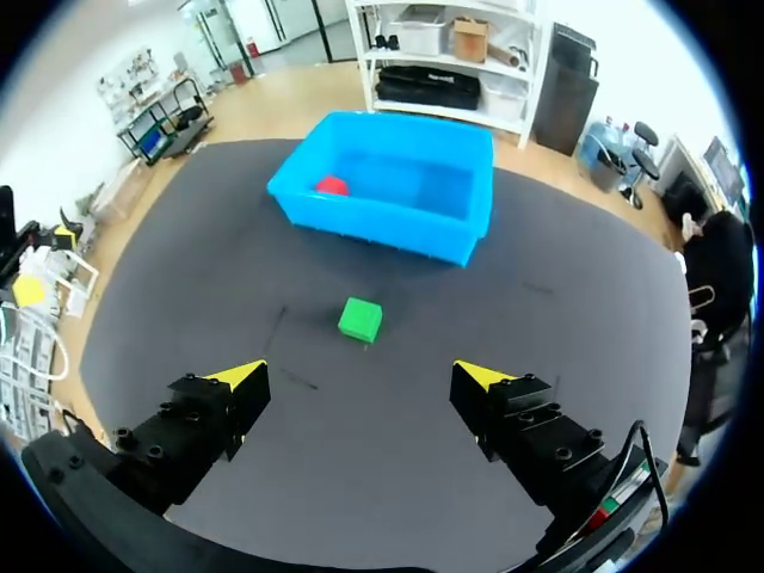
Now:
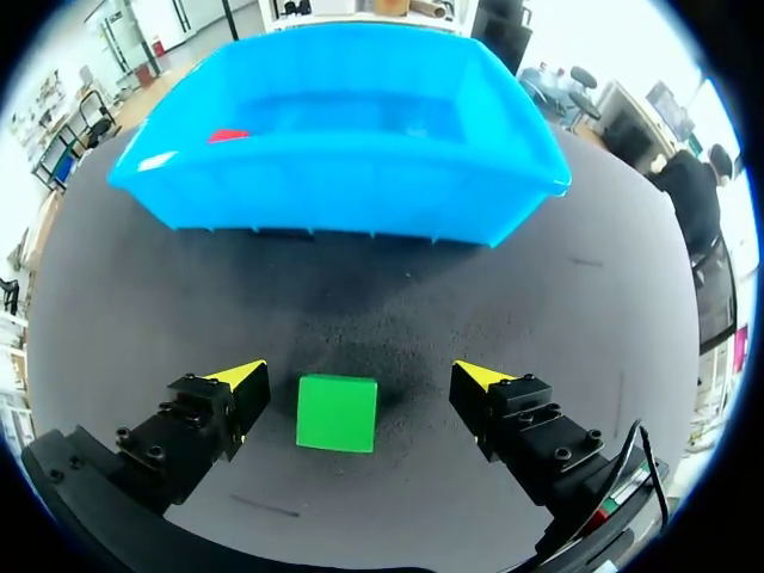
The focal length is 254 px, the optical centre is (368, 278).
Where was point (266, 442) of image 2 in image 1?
[318, 337]
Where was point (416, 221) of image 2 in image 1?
[419, 246]
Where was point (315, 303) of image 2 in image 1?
[364, 276]
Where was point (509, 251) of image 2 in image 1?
[474, 271]
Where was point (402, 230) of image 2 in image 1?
[414, 250]
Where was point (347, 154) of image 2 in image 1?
[386, 213]
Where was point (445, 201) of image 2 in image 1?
[429, 237]
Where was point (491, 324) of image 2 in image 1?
[449, 305]
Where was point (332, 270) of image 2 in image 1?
[376, 262]
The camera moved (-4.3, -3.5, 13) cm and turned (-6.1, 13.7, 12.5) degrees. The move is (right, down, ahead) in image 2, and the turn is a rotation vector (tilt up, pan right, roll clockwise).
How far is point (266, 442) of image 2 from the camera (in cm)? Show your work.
In image 1: (318, 337)
Lens distortion: too large to triangulate
Estimated depth ≈ 10.2 cm
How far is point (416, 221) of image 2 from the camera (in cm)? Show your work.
In image 1: (419, 246)
Lens distortion: small
Corrected for the turn = (419, 246) rotated by (6.1, -13.7, -12.5) degrees = (347, 215)
Shift in x = 347 - 416 = -69 px
Pixels from centre = 347 - 368 = -21 px
Depth = (focal length × move right - pixels from centre × move ahead) / shift = (254 × (-4.3) - (-21) × 13) / (-69) = (-1092.2 - (-273)) / (-69) = -819.2 / (-69) = 11.9 cm
